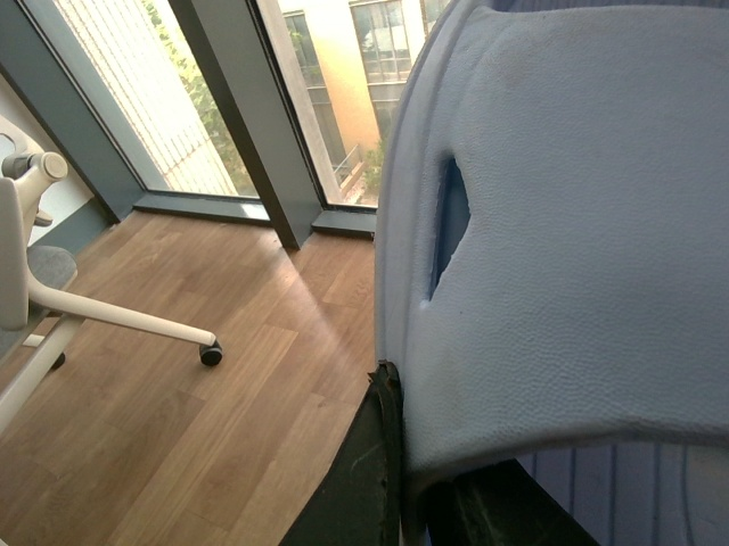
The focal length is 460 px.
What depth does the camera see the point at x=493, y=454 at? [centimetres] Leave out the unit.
6.3

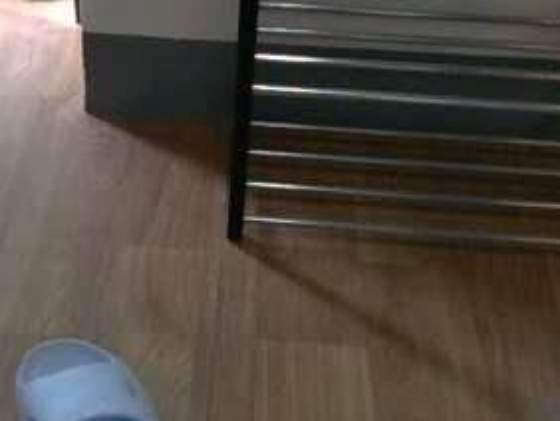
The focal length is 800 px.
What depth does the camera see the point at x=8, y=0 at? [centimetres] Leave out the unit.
127.5

